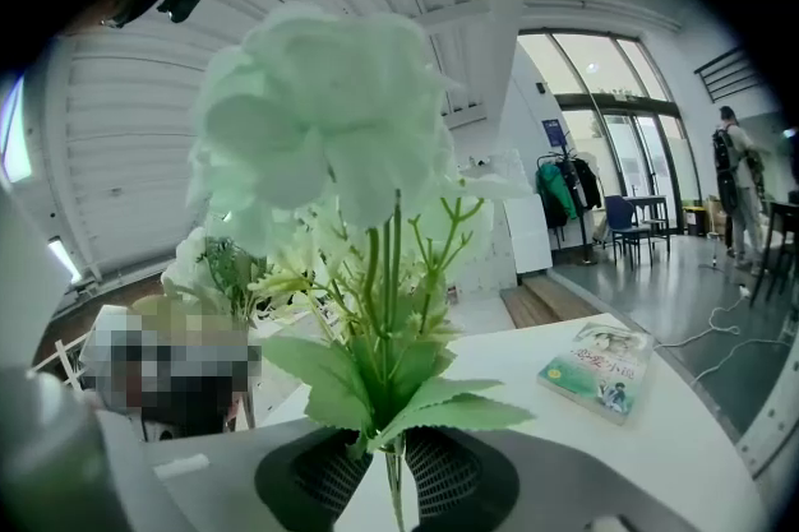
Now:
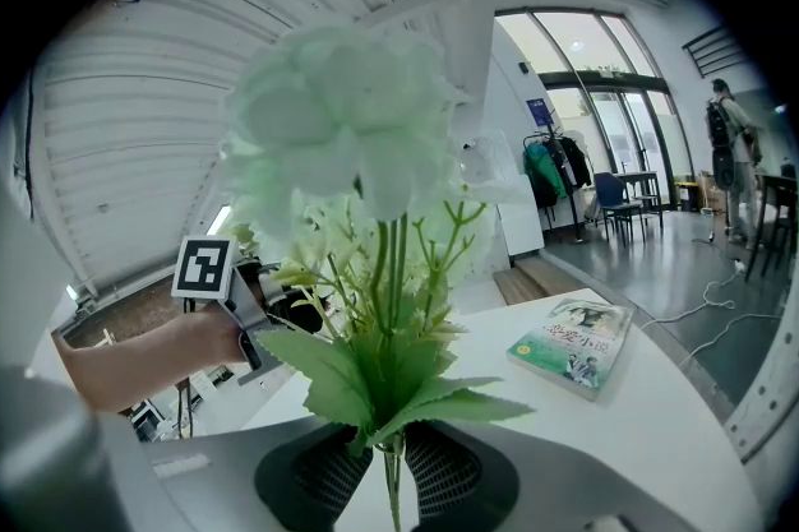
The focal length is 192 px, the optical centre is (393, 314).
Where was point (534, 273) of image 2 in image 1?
[541, 292]
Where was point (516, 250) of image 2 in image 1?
[524, 269]
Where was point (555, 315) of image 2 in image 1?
[581, 339]
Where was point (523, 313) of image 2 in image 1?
[544, 335]
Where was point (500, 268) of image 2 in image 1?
[507, 286]
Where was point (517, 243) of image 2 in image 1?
[526, 261]
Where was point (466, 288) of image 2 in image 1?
[472, 303]
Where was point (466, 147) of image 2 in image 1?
[480, 163]
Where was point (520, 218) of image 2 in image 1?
[530, 237]
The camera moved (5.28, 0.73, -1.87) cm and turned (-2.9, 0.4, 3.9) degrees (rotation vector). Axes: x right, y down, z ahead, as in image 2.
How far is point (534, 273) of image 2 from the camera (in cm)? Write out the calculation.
Match in image 1: (541, 292)
Lens distortion: too large to triangulate
Depth by eye ≈ 185.5 cm
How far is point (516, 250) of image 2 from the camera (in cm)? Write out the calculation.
Match in image 1: (524, 269)
Lens distortion: too large to triangulate
Depth by eye ≈ 239.7 cm
